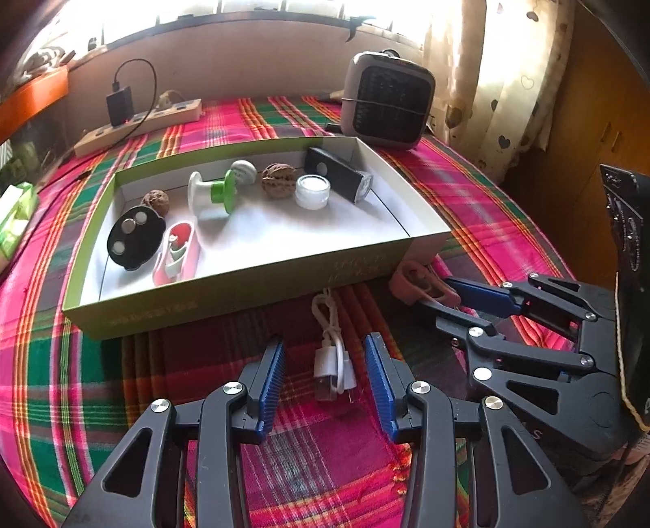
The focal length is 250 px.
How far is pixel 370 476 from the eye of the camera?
9.0 centimetres

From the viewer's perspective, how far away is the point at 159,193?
0.495 ft

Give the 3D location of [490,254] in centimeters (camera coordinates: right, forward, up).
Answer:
(16.2, 20.3, 2.0)

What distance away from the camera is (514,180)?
0.73 metres

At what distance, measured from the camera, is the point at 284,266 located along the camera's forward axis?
0.12 meters

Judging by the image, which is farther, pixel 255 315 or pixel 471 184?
pixel 471 184

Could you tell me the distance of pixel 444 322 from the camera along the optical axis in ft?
0.41

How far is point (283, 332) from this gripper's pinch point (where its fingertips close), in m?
0.02

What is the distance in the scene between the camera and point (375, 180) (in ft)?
0.70

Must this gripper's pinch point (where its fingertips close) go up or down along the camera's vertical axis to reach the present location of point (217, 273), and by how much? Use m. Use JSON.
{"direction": "up", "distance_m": 0.036}

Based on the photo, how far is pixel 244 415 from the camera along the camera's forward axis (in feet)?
0.23

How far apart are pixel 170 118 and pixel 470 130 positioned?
2.790ft

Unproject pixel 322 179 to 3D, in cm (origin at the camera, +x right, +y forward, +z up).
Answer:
(-0.1, 19.3, 7.8)

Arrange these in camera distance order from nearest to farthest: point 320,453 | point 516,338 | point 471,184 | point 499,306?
point 320,453
point 499,306
point 516,338
point 471,184

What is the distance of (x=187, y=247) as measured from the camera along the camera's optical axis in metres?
0.13

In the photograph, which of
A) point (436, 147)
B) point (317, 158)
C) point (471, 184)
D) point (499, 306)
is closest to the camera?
point (499, 306)

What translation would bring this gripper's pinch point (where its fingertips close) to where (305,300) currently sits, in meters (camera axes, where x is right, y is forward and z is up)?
(-0.010, 0.014, 0.020)

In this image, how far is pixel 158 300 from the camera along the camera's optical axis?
0.10 m

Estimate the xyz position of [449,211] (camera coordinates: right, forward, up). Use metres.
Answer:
(0.131, 0.232, 0.067)

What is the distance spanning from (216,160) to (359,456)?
0.780 feet

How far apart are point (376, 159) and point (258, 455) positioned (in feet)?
0.77

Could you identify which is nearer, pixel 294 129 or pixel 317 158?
pixel 317 158

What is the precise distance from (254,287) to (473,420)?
0.11 metres

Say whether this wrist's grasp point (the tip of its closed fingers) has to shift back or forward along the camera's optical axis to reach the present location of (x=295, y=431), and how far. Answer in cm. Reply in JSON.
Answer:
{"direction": "back", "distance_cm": 3.0}

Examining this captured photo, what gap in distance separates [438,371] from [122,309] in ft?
0.57

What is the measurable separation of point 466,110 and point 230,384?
0.58 meters

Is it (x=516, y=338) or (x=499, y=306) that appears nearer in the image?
(x=499, y=306)
